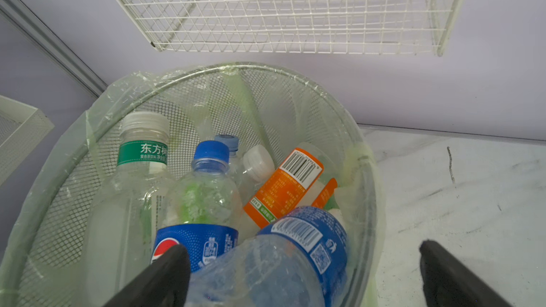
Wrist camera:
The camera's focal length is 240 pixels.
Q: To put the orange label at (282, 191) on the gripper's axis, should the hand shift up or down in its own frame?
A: To aim directly at the orange label at (282, 191), the end effector must shift, in its own frame, down.
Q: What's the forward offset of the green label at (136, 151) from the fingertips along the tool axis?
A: About 11.6 centimetres.
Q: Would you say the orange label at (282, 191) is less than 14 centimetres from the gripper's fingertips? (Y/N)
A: Y.
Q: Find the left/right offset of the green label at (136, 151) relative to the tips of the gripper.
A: Roughly 14.8 centimetres to the left for the green label at (136, 151).
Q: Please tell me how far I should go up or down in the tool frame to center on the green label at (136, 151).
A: The up/down move of the end effector in its own frame that lines it up with the green label at (136, 151) is 3.3 centimetres down.
